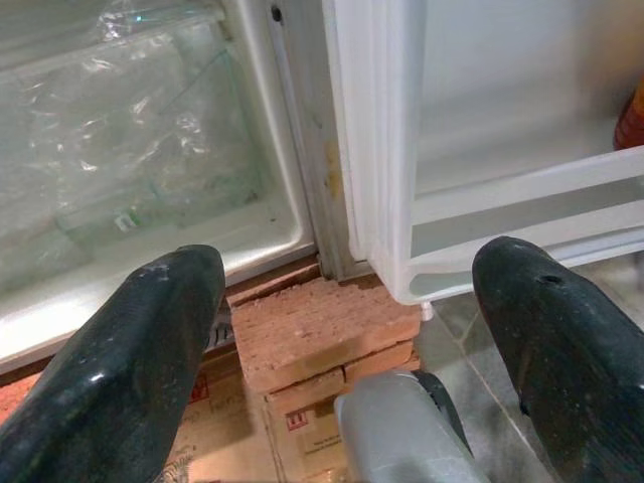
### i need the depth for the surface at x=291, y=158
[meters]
Somewhere near 0.367 m.

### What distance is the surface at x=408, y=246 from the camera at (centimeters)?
I'd say 29.1 cm.

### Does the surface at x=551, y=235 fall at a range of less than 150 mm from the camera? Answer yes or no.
No

